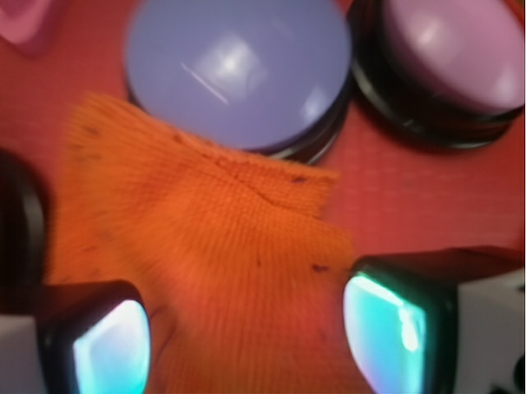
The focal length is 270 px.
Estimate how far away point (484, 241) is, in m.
0.110
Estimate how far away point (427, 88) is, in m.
0.087
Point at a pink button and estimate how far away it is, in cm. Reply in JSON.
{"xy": [456, 49], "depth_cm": 8.2}
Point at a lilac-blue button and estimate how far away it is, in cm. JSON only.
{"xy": [239, 69], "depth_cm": 8.2}
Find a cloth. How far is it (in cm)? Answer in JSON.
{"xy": [223, 272], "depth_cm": 7.2}
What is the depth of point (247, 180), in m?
0.080
